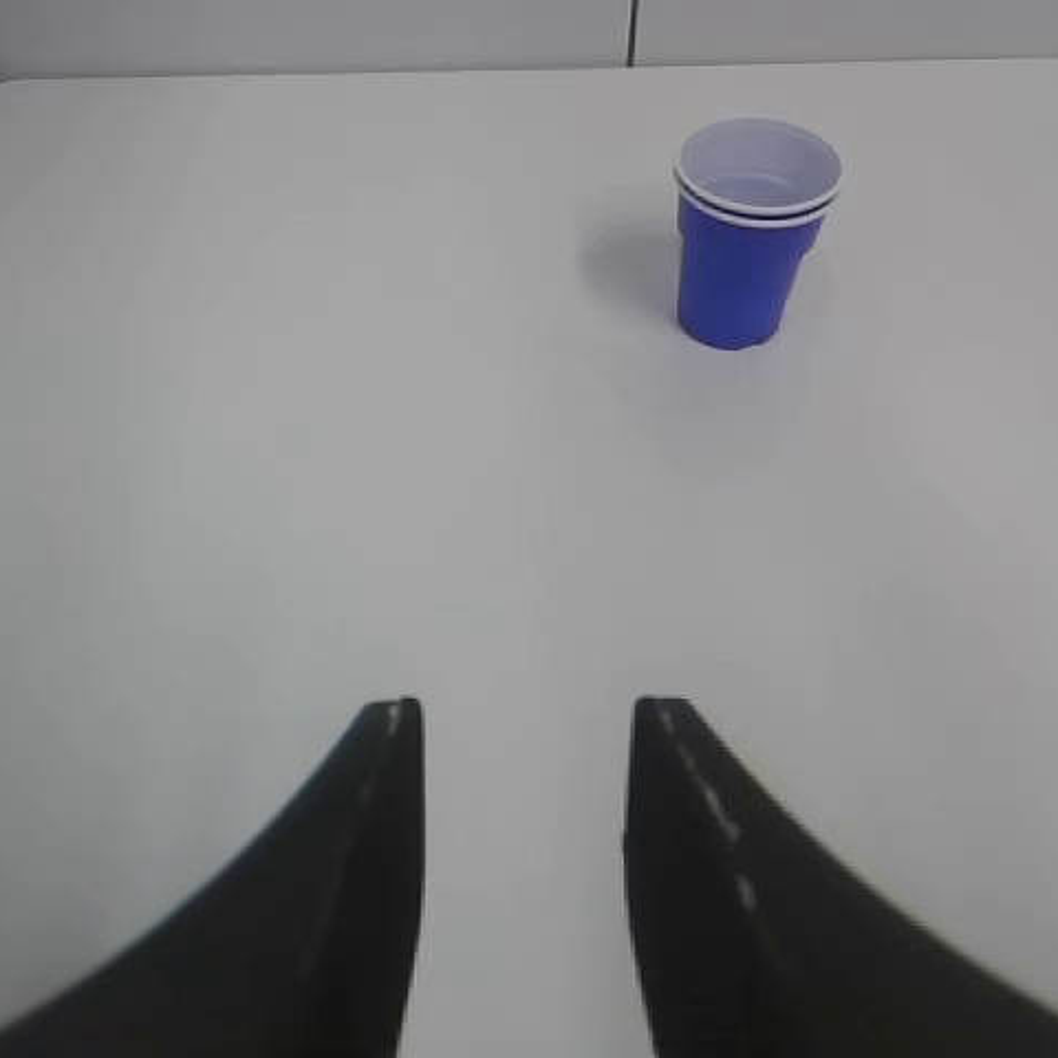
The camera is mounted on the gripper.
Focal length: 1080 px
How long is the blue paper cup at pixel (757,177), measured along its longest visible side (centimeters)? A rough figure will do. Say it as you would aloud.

Ten centimetres

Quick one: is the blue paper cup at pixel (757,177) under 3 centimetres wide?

No

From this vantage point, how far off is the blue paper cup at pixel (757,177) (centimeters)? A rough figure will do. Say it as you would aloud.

Fifty-one centimetres

